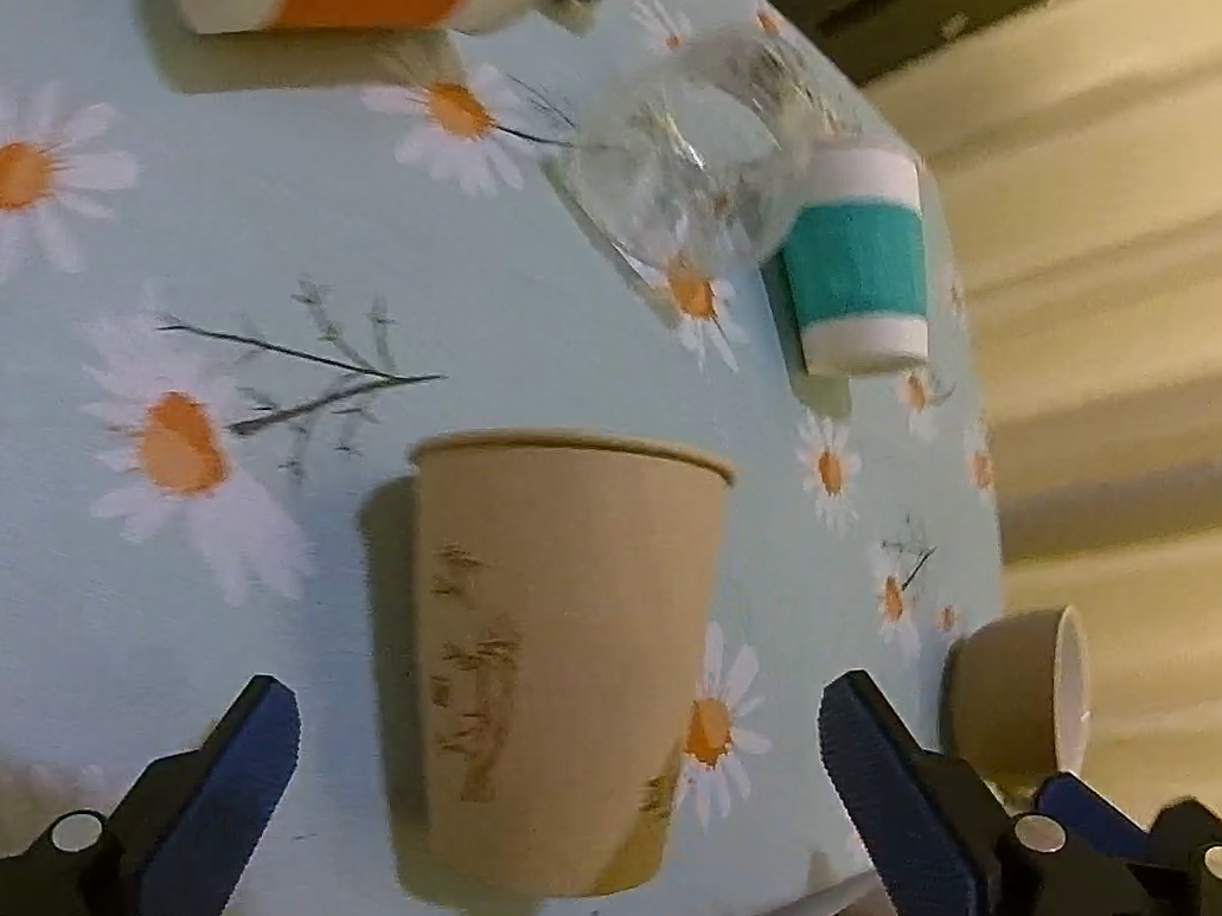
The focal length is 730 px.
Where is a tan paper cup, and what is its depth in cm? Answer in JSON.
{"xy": [565, 553], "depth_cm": 12.7}
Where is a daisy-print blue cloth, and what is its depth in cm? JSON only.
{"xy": [39, 328], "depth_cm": 12.1}
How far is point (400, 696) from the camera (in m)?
0.161
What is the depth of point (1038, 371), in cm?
86.2
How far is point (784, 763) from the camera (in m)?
0.250
